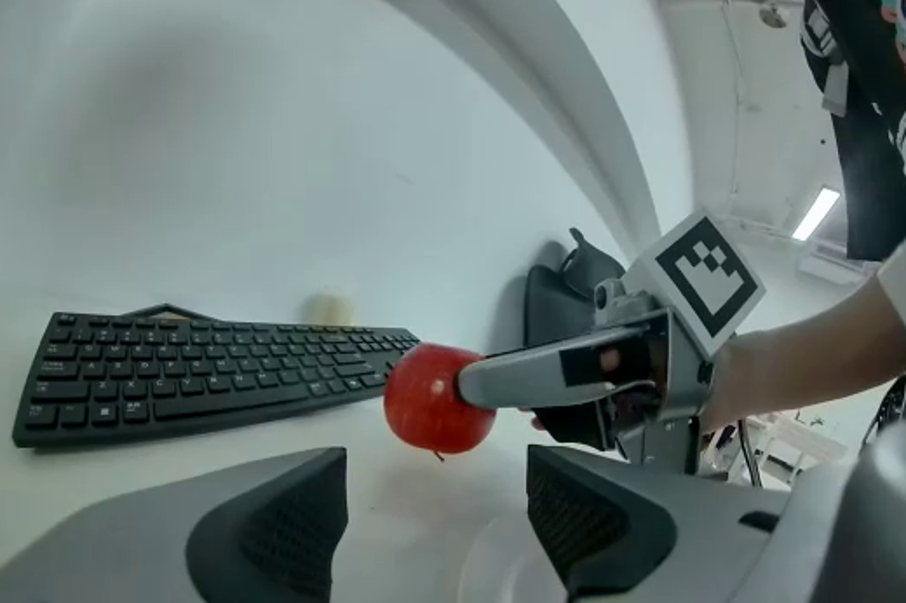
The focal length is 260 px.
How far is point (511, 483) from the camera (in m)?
0.204
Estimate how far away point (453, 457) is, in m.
0.217
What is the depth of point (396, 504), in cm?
14.9
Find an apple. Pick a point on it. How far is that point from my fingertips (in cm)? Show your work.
Where the fingertips would meet: at (461, 444), depth ≈ 11.0 cm
Apple: at (438, 398), depth ≈ 14.6 cm
Forward = object depth − fingertip depth = 14.6 − 11.0 = 3.6 cm
Right of the fingertips ≈ -1.1 cm
Down from the fingertips ≈ -1.1 cm
Distance = √(forward² + right² + down²) = √(3.6² + (-1.1)² + (-1.1)²) = 3.9 cm
